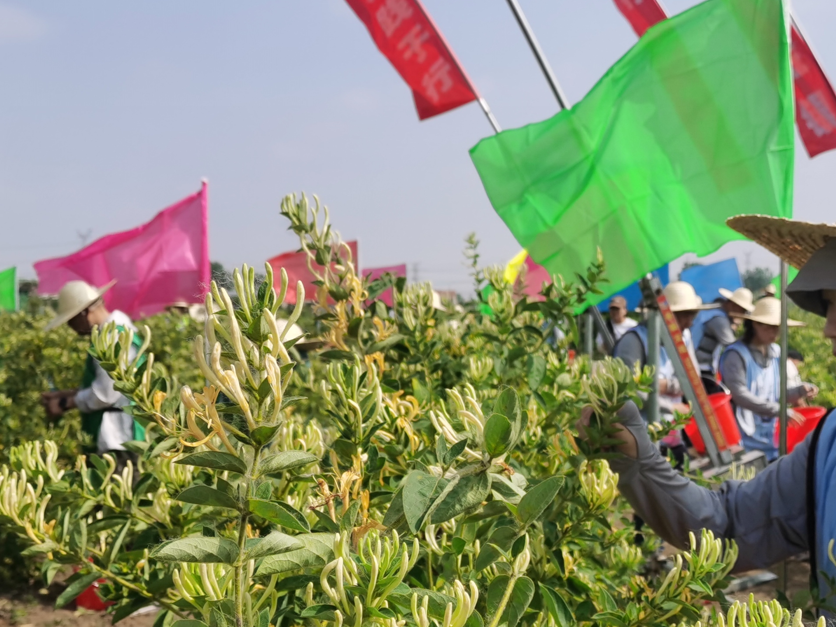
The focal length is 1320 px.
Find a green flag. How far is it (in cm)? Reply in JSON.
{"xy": [660, 144], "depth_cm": 393.2}
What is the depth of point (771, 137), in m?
3.678
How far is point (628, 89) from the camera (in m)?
3.988
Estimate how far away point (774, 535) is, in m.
2.512
